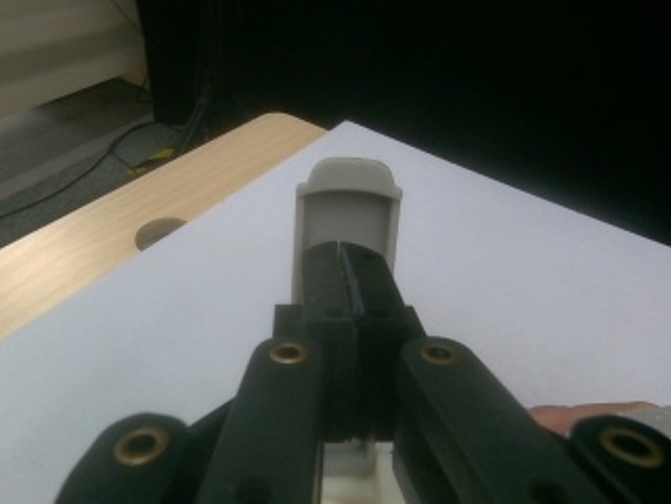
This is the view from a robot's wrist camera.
Is the spot at pixel column 581, row 36 farther from the camera than the spot at pixel column 139, row 328, or is it the other way around? spot at pixel column 581, row 36
How far is the spot at pixel column 47, row 471 away from the spot at pixel column 336, row 410, in inches? 8.3
What is the distance between the camera and the spot at pixel column 296, row 181, in inches? 16.5
Which of the two, the spot at pixel column 336, row 410 or the spot at pixel column 47, row 471, is further from the camera? spot at pixel column 47, row 471
Quick one: depth of the spot at pixel column 105, row 40, in inches? 55.2
The spot at pixel column 414, row 330: less than 1.9 inches from camera? Reply YES or NO. NO
Say how far the spot at pixel column 105, row 40 is from the spot at pixel column 581, row 36. [inches] 54.0
